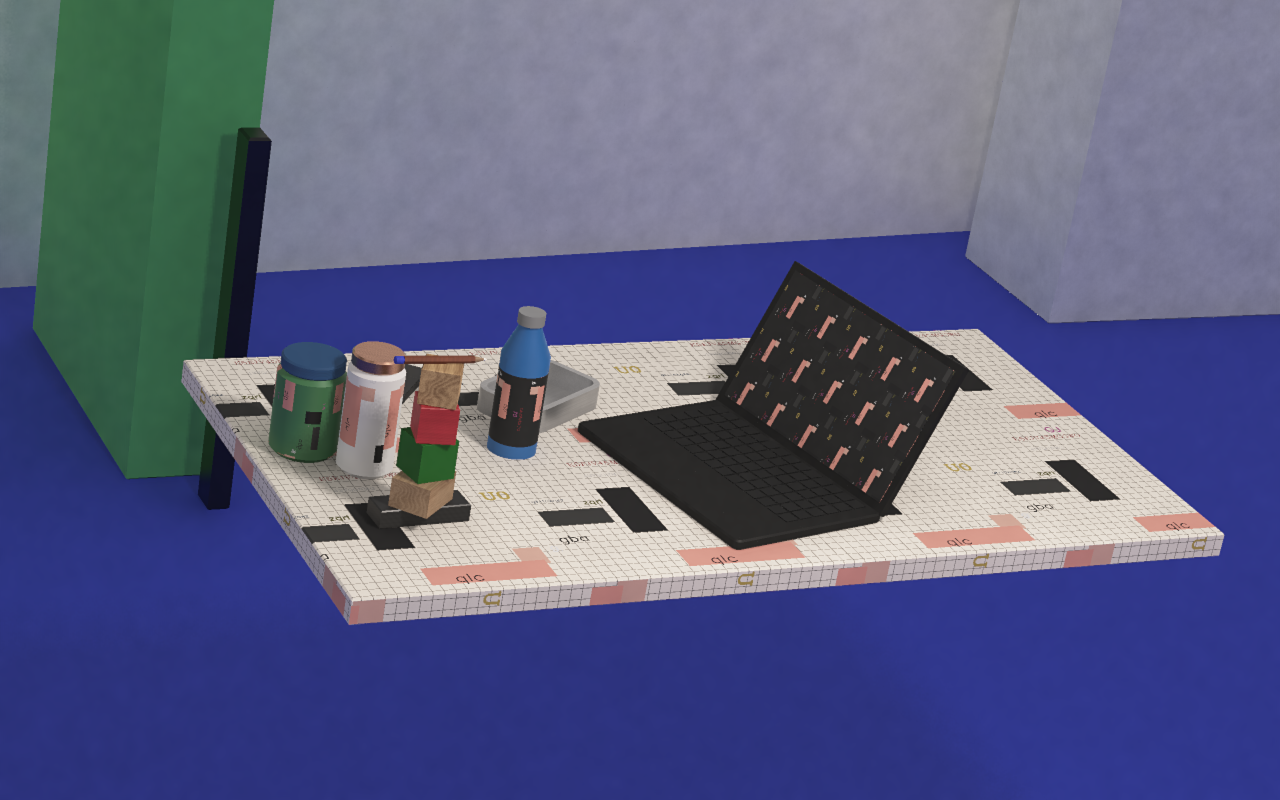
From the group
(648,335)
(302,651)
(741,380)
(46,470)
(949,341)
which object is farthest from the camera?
(648,335)

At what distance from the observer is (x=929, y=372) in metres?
3.42

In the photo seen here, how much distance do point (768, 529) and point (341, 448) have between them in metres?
0.46

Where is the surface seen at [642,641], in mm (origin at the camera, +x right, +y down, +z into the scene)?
(4, 378, 4913)

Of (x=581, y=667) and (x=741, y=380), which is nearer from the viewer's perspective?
(x=741, y=380)

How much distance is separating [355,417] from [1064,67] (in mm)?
3310

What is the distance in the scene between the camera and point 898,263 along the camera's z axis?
21.617 feet

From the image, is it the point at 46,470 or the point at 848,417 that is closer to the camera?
the point at 848,417

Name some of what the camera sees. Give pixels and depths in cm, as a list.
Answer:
- block (419, 495): 320.7 cm
- bottle (520, 388): 338.5 cm

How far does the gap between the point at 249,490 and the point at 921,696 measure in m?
1.16

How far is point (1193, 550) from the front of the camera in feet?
11.57

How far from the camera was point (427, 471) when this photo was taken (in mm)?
3208

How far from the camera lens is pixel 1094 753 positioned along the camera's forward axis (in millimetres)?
4815

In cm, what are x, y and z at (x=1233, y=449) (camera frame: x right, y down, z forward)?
(112.9, 9.4, 597.1)

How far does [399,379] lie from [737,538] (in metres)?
0.39

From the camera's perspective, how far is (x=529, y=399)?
3.39m

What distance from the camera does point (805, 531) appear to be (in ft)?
11.00

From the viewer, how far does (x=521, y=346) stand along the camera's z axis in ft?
11.07
